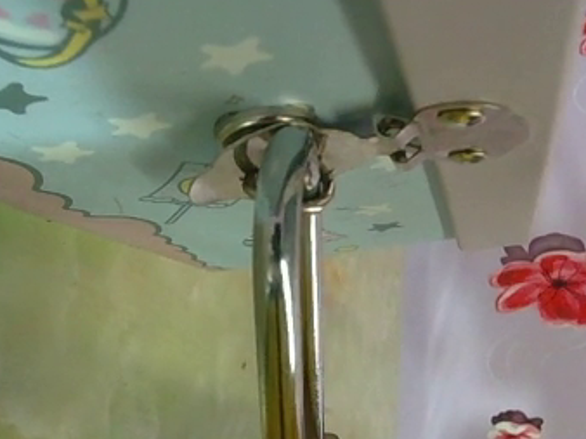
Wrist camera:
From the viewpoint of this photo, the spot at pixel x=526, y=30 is seven centimetres away.
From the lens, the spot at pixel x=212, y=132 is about nine centimetres away.
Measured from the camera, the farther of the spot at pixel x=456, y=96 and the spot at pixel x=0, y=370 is the spot at pixel x=0, y=370.
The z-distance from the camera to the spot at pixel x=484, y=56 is seven centimetres.
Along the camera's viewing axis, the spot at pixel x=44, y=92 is eight centimetres out.
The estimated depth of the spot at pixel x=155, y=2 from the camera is six centimetres.
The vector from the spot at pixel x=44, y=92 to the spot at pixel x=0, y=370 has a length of six centimetres.
